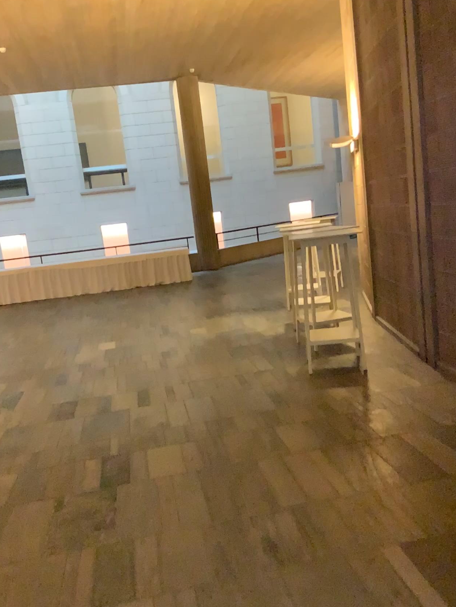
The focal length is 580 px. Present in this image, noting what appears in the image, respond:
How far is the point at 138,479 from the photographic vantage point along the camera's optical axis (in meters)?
3.35

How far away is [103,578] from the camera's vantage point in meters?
2.46

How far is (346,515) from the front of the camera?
8.98ft

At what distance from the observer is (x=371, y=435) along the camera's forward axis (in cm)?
361

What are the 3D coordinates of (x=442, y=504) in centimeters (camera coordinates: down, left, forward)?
(94, -100, 274)

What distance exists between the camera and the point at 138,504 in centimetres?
306

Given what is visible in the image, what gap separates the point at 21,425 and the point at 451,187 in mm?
3693

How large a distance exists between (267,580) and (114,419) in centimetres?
235

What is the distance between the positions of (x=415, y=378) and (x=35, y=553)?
308 cm

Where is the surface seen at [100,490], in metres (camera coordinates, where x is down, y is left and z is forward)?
(1.06, 0.72, 3.27)

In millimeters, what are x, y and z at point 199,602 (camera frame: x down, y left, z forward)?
(1151, 111, 2236)

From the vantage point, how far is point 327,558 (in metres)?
2.42

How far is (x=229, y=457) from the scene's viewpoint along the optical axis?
11.6ft

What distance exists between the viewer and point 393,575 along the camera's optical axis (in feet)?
7.45

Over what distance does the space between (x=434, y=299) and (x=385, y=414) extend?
1258 millimetres

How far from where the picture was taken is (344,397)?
4330 millimetres

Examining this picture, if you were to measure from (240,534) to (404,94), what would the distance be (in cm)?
371
